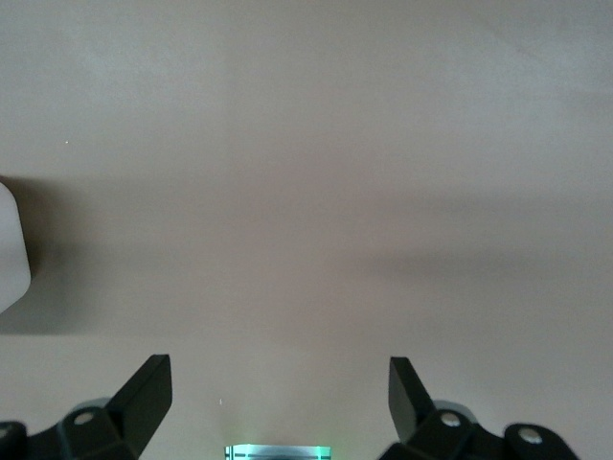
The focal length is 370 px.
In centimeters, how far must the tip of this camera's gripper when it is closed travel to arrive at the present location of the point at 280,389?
51.6

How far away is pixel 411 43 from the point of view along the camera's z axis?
1.556 feet

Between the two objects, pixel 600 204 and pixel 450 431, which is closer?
pixel 450 431

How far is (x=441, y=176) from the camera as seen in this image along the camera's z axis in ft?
1.726

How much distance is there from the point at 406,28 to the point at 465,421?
48.9 cm

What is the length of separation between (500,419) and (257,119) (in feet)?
2.151

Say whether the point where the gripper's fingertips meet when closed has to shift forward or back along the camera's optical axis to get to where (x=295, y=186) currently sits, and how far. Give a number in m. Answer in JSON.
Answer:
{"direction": "forward", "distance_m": 0.364}

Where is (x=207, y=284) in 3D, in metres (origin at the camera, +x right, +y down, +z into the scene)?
(-0.157, 0.081, 0.573)

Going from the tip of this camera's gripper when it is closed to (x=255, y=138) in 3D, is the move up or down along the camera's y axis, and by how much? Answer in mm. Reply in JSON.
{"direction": "up", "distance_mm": 187}

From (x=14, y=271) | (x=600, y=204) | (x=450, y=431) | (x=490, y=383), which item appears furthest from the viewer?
(x=490, y=383)

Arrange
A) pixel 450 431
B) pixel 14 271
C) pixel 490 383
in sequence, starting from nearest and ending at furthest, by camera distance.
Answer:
1. pixel 450 431
2. pixel 14 271
3. pixel 490 383

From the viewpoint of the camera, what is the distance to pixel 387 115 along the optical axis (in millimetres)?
501

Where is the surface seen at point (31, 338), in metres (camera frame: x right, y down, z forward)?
(-0.454, 0.175, 0.600)

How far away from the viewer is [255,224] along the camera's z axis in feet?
1.787

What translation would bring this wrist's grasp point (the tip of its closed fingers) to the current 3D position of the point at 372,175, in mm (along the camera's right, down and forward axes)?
(100, -138, 361)

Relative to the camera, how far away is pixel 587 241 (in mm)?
557

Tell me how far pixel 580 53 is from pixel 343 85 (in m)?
0.313

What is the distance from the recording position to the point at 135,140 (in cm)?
50.7

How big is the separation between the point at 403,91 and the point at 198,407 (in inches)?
23.93

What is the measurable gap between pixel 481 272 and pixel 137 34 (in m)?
0.587

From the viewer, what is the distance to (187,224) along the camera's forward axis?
1.785ft

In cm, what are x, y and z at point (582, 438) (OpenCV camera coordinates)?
(49.8, 37.6, 66.9)

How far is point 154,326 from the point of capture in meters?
0.595

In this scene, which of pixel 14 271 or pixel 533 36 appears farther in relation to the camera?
pixel 14 271

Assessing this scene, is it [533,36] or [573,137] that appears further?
[573,137]

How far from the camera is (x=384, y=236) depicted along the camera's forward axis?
552 millimetres

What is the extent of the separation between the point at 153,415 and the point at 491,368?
0.631m
